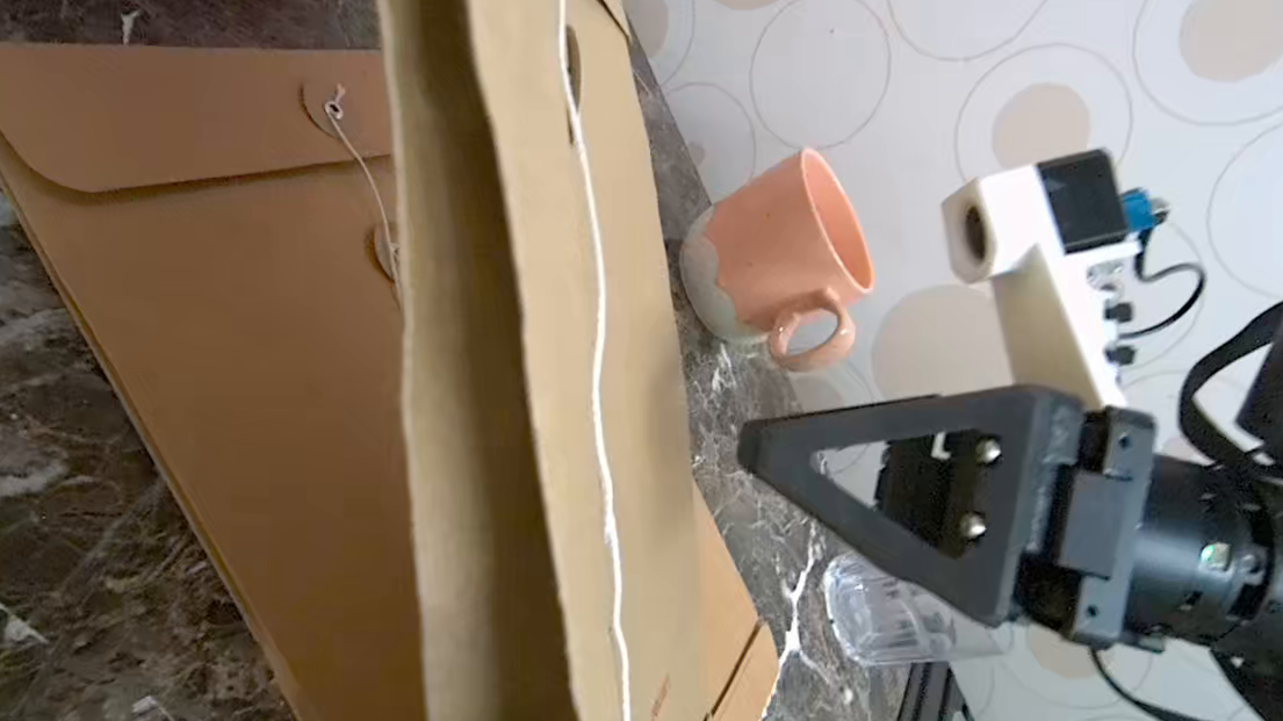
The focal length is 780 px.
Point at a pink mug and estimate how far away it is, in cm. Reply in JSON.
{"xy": [778, 266], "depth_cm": 45.2}
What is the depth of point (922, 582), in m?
0.238
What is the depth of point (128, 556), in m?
0.191
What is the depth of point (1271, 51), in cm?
46.4
